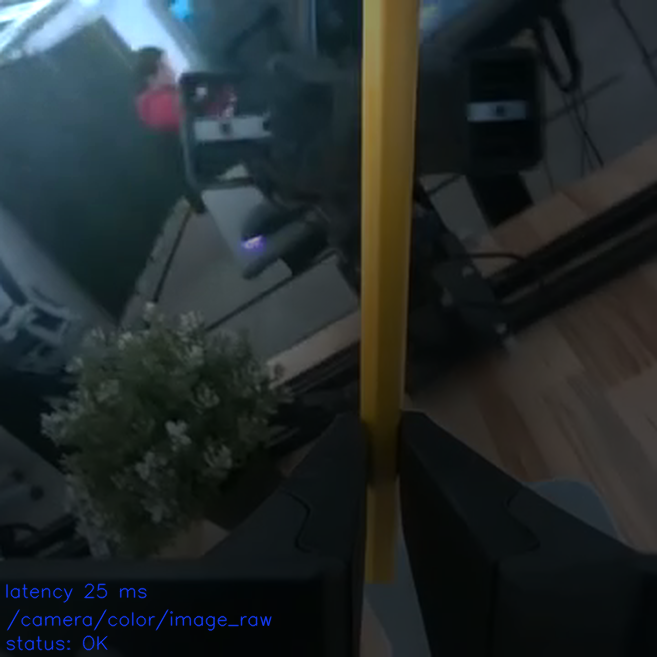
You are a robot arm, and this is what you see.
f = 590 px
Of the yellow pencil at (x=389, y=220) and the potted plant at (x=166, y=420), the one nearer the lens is the yellow pencil.
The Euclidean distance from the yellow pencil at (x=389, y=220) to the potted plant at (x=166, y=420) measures 0.362 m.
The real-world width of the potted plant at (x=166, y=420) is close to 0.170 m.
